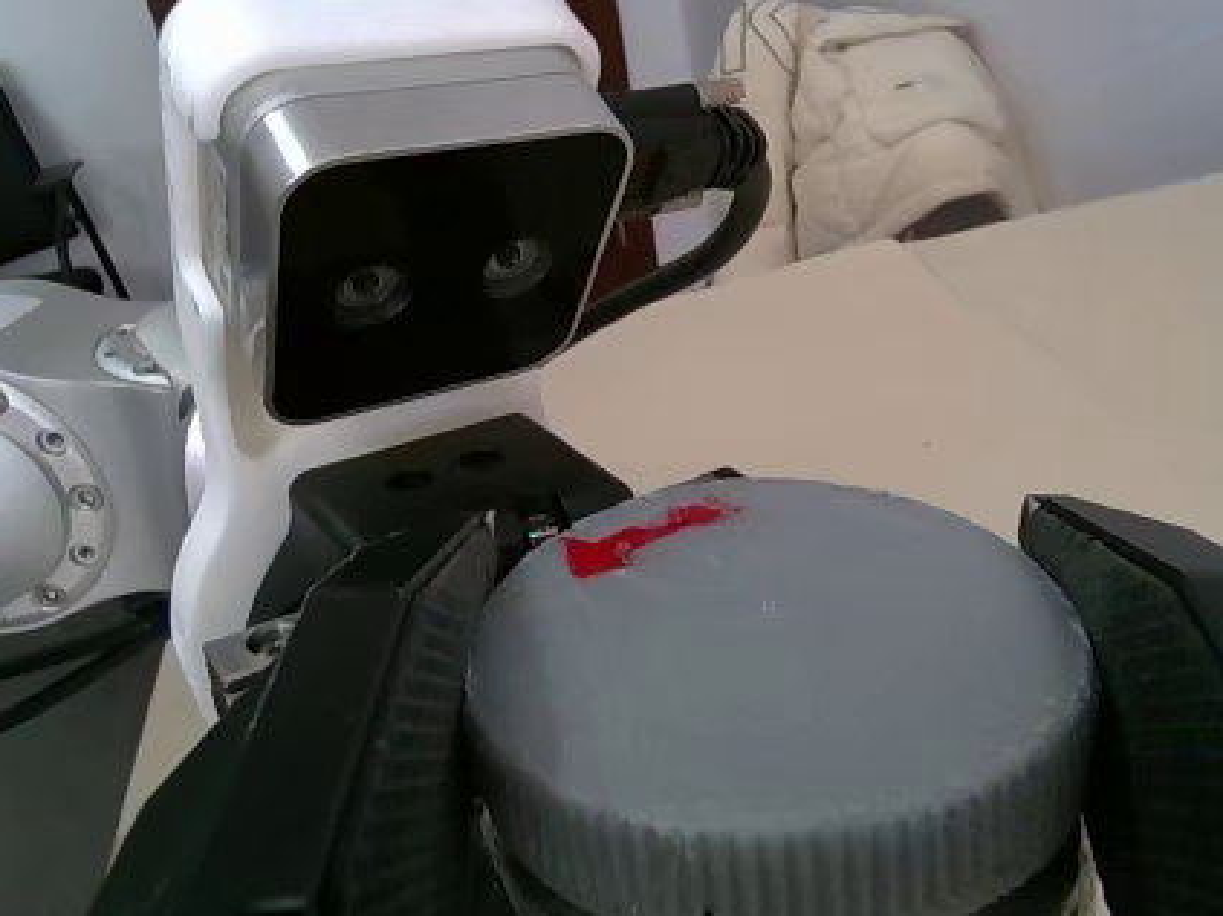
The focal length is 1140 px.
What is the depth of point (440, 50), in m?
0.117
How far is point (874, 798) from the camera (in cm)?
7.0
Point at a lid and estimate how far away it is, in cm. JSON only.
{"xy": [784, 709], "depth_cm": 7.8}
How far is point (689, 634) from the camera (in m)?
0.085
